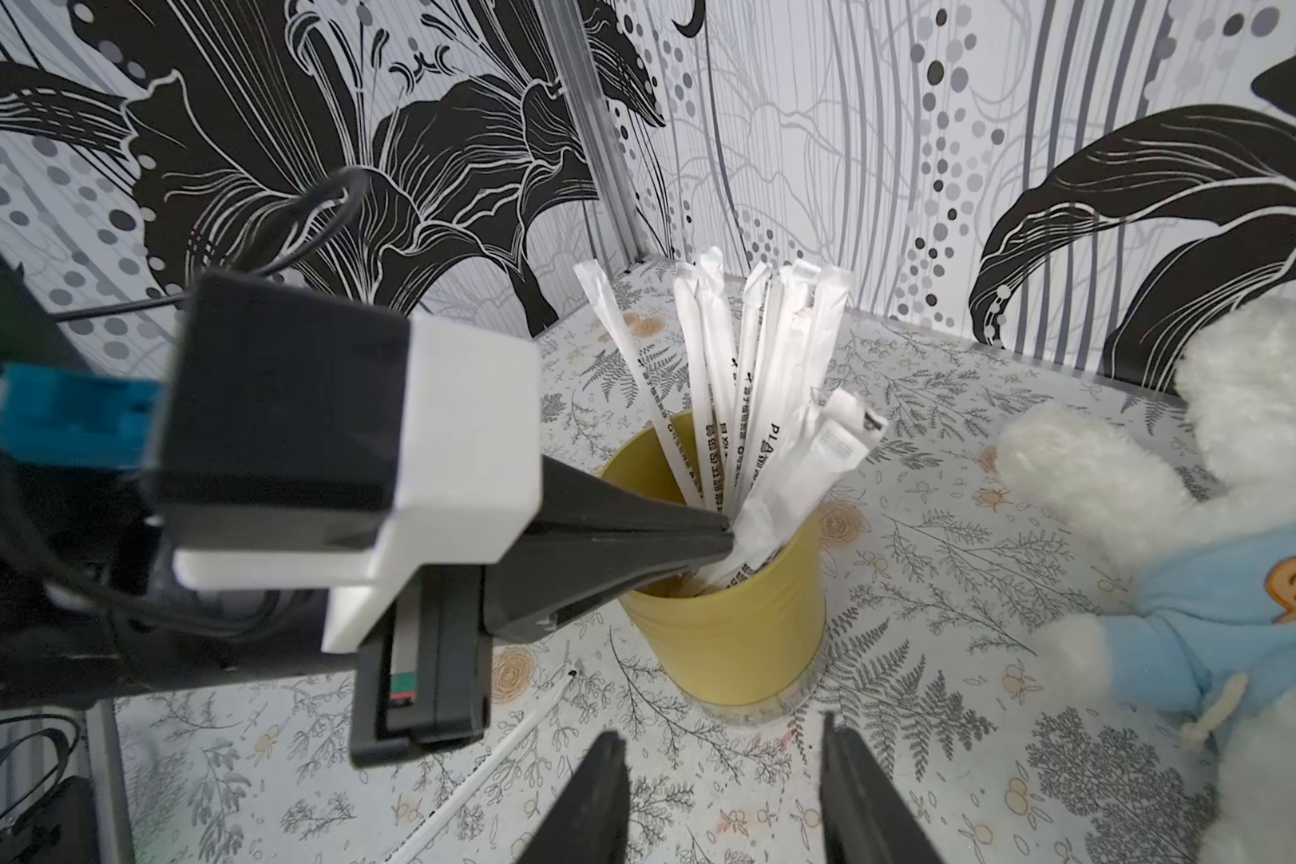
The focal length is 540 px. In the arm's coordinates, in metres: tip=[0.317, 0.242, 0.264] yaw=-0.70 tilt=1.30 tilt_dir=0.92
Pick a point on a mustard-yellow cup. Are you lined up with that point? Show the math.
Mustard-yellow cup: at (735, 643)
Spot straight below the gripper: below the image
Gap right in the image ≈ -0.022 m
Gap up in the image ≈ 0.094 m
Image right, in the arm's axes = (cos(yaw), sin(yaw)) = (cos(-0.70), sin(-0.70)) = (0.765, -0.644)
Image up, in the arm's axes = (-sin(yaw), cos(yaw)) = (0.644, 0.765)
Move = gap right × image right + gap up × image up = -0.022 × (0.765, -0.644) + 0.094 × (0.644, 0.765) = (0.044, 0.086) m
Target = tip + move = (0.317, 0.242) + (0.044, 0.086) = (0.361, 0.328) m
Distance to move = √(0.044² + 0.086²) = 0.097 m
Lined up (within 0.02 m)? 0.097 ≥ 0.02, so no
